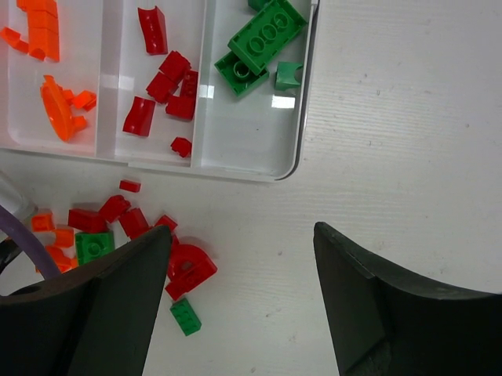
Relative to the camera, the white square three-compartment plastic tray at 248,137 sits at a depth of 27.5 centimetres.
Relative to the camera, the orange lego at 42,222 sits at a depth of 28.8 centimetres.
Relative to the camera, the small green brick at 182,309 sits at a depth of 29.1 centimetres.
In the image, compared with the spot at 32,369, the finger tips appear higher.
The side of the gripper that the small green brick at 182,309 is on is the left.
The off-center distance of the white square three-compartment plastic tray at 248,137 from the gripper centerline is 0.2 centimetres to the right.
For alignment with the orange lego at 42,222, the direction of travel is left.
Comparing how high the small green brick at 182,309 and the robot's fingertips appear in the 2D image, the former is lower.
